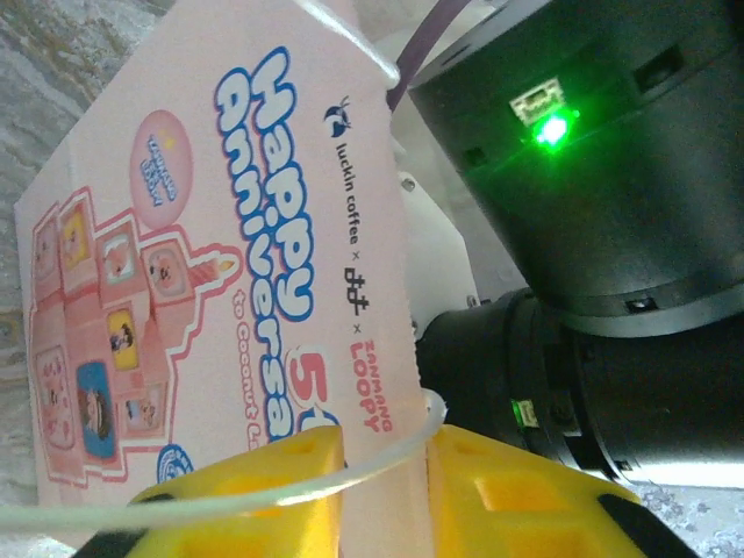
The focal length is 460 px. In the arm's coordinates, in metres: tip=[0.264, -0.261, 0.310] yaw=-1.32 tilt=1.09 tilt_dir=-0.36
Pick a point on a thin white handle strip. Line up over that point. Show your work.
Thin white handle strip: pixel (164, 514)
Going straight down, the gripper lands at: (46, 450)
Gap right in the picture: about -0.044 m (as if seen from straight overhead; perspective puts the point's pixel right of the landing spot)
Gap up in the picture: about -0.008 m
Picture right, in the arm's axes = (cos(yaw), sin(yaw)) = (cos(-1.32), sin(-1.32)) = (0.248, -0.969)
Picture up, in the arm's axes = (-sin(yaw), cos(yaw)) = (0.969, 0.248)
Move = gap right * picture right + gap up * picture up = -0.044 * (0.248, -0.969) + (-0.008) * (0.969, 0.248) = (-0.019, 0.041) m
New position = tip + move = (0.264, -0.261) + (-0.019, 0.041) = (0.245, -0.220) m
Distance to move = sqrt((-0.019)^2 + 0.041^2) = 0.045 m
Lined up before moving (within 0.02 m)? 0.045 >= 0.02, so no
